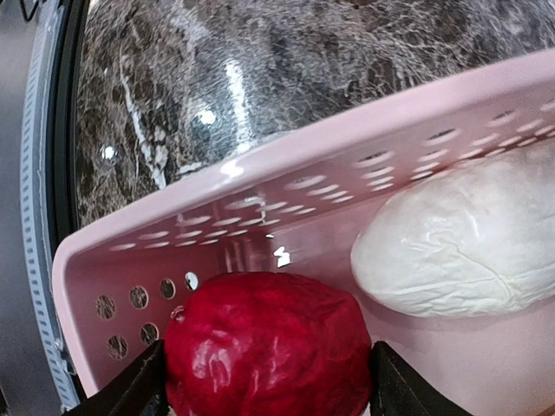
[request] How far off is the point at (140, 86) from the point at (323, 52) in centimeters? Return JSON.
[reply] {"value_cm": 12.2}
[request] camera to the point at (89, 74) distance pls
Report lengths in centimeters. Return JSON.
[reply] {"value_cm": 20.1}
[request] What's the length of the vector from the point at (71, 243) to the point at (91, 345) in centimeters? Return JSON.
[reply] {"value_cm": 3.1}
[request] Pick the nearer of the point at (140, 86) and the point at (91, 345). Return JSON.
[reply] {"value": "point at (91, 345)"}
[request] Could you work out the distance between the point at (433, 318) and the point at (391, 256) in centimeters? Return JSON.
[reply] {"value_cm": 5.1}
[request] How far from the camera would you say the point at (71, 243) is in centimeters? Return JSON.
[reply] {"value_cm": 6.9}
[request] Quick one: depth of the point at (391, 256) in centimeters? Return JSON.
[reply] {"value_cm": 8.3}
